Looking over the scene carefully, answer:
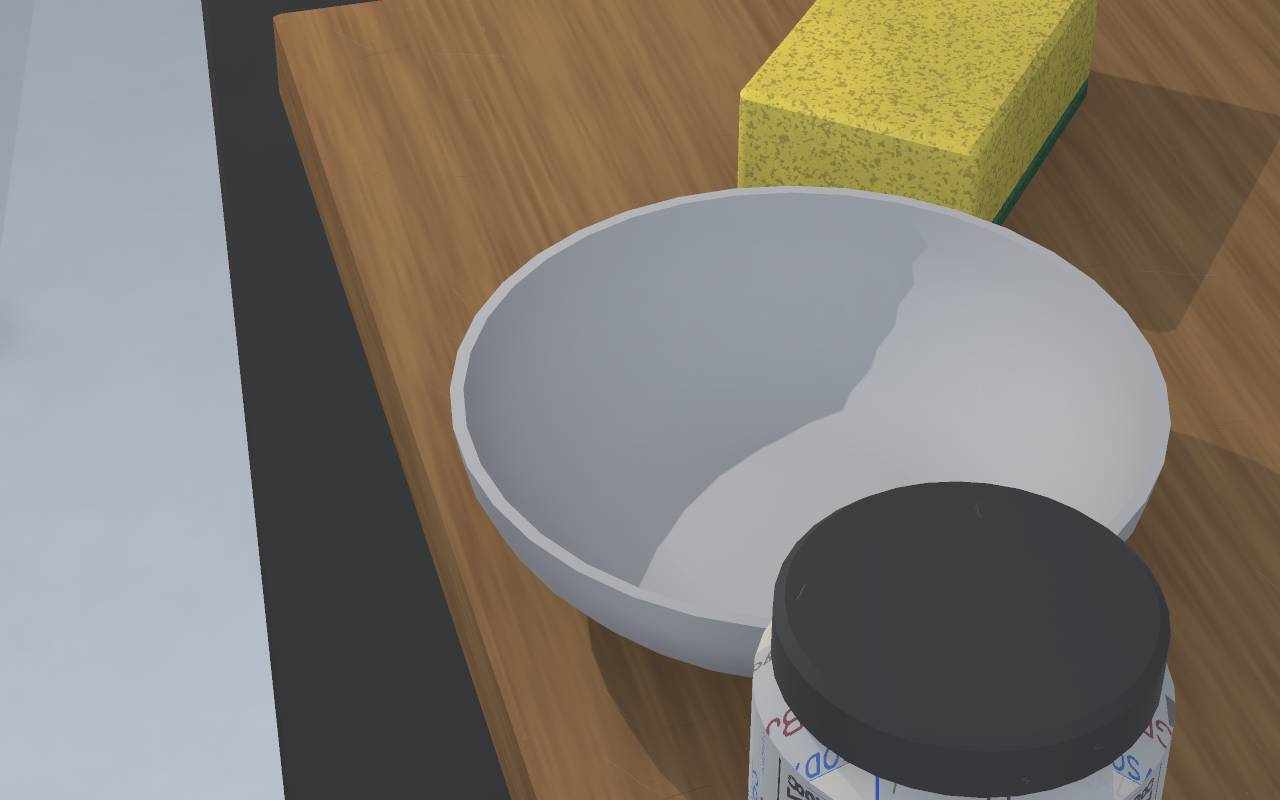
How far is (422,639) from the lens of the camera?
1.143 m

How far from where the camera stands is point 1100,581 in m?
0.505

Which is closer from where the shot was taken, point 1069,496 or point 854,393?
point 1069,496

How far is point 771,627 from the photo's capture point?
523mm

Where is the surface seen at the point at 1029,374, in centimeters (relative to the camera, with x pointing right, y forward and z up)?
(9.2, 67.7, 0.6)

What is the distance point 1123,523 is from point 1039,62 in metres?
0.193

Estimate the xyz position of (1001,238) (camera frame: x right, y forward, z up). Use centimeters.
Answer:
(8.6, 68.1, 3.9)

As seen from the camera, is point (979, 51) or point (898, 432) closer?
point (898, 432)

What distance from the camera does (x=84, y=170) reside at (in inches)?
81.36

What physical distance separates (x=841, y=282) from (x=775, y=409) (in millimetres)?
36

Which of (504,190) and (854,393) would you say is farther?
(504,190)

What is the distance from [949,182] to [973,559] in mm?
233

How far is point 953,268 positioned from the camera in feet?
2.267

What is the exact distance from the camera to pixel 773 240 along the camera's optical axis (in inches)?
27.52

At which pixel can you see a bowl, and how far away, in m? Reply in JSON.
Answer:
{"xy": [783, 395], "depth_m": 0.695}

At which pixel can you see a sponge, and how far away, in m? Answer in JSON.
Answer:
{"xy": [918, 99], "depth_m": 0.736}

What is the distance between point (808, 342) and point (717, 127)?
0.120 meters

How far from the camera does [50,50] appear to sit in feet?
7.206

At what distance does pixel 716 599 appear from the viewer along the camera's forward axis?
640 millimetres
